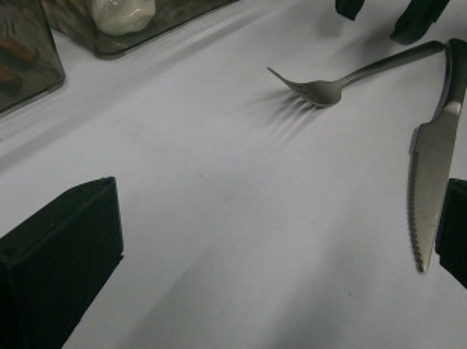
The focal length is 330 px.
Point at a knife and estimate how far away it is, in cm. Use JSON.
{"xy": [432, 150], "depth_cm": 18.4}
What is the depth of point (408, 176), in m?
0.173
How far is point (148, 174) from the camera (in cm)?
15.2
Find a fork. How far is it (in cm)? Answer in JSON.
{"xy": [319, 92], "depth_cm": 20.7}
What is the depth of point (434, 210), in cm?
15.7
